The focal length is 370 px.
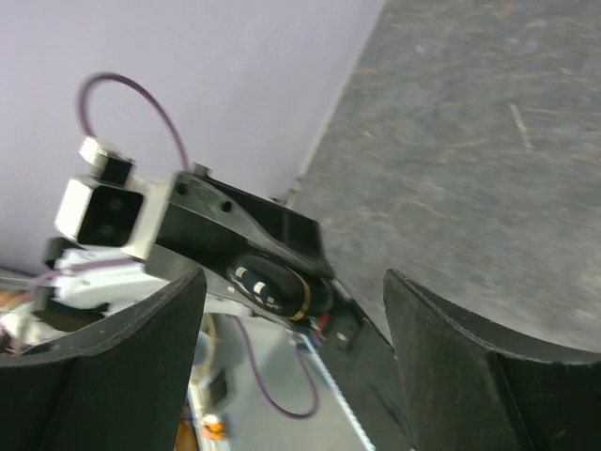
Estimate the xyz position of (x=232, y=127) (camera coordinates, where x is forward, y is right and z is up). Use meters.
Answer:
(0.737, -0.133, 0.199)

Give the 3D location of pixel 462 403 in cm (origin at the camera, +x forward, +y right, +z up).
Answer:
(7.9, 3.6, -3.9)

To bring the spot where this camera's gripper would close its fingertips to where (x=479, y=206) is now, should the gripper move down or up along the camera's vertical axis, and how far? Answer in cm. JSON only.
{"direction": "up", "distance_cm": 4.5}

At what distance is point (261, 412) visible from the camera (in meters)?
0.711

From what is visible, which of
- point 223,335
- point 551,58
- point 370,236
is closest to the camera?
point 551,58

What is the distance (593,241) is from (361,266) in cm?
30.0

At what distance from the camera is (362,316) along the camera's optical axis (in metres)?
0.548

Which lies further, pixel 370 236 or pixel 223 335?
pixel 223 335

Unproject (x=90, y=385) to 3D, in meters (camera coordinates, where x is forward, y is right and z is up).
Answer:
(0.066, -0.038, -0.029)

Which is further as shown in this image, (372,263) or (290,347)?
(290,347)

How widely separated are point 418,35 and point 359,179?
243 mm

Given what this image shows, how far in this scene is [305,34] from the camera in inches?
27.73

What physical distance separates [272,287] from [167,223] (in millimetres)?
107

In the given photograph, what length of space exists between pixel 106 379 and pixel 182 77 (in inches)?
26.58

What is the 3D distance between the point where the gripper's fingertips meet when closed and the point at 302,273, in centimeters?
3.4

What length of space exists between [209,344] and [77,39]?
2.202ft

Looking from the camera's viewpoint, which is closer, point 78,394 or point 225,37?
point 78,394

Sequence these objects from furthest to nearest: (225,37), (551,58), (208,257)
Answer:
1. (225,37)
2. (551,58)
3. (208,257)

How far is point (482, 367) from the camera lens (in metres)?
0.071

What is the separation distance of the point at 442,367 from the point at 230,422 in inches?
32.81

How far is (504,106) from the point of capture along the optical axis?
0.432 meters

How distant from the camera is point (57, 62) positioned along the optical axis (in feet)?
1.864

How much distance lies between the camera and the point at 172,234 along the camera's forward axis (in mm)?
246

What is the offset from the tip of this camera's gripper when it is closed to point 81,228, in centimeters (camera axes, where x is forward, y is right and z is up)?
(7.5, -13.2, 1.9)

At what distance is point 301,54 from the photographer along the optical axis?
721 millimetres

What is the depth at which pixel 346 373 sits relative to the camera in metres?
0.547

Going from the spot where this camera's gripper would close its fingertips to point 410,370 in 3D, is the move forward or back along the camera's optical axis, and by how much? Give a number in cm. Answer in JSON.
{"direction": "back", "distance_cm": 3.5}
